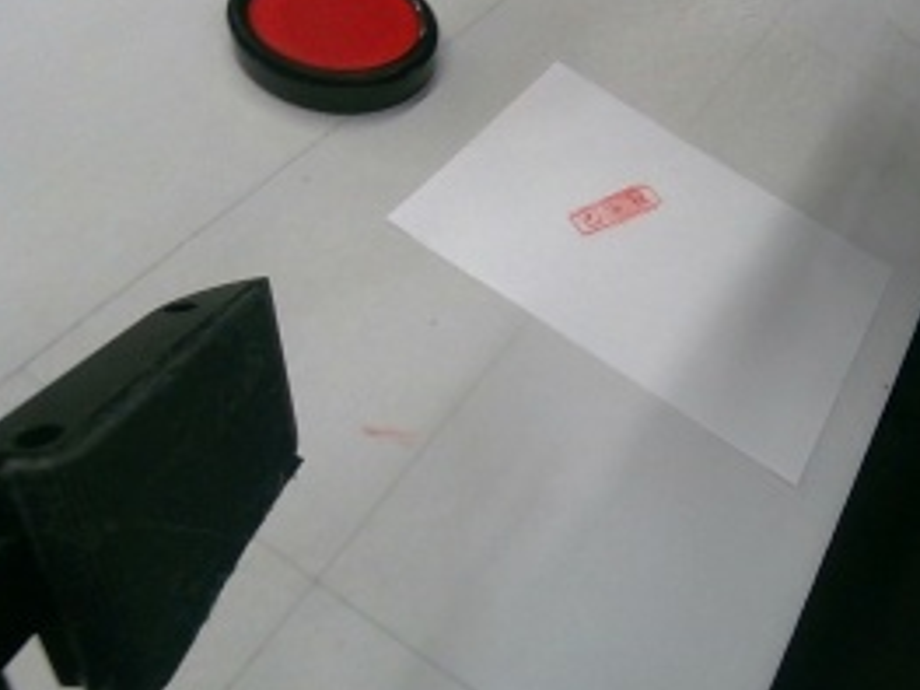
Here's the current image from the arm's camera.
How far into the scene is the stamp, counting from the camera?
10.3in

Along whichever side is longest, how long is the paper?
5.8in

